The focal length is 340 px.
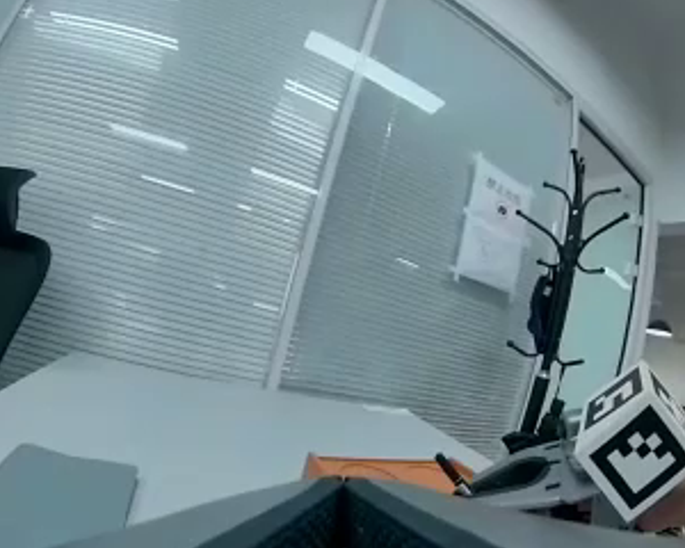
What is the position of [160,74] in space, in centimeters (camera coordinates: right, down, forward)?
(-51.3, -58.2, 86.5)

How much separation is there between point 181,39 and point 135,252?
2.118 feet

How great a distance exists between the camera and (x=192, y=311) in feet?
2.911

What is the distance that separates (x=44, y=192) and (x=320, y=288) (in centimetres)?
82.2

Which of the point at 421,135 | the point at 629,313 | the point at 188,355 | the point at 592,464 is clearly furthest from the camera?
the point at 629,313

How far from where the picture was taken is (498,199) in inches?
51.01

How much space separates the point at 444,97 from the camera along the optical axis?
4.010 feet

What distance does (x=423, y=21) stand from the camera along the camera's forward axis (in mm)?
1205

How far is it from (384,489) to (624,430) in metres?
0.183

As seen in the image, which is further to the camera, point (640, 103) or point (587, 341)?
point (640, 103)

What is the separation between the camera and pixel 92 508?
0.808 feet

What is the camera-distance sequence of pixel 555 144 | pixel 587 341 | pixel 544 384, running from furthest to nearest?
pixel 587 341 > pixel 555 144 > pixel 544 384

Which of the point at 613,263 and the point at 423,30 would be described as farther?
the point at 613,263

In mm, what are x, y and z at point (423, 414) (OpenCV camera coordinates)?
(293, 502, 1154)

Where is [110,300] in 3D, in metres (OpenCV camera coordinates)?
(-0.610, 0.058, 0.808)

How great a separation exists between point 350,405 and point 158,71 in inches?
44.76

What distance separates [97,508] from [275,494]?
0.315 m

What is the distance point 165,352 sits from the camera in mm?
854

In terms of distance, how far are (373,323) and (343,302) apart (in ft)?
0.405

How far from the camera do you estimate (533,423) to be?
0.995 m

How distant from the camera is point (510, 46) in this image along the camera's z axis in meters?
1.372

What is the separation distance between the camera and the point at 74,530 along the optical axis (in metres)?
0.207

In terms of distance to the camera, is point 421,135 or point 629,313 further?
point 629,313
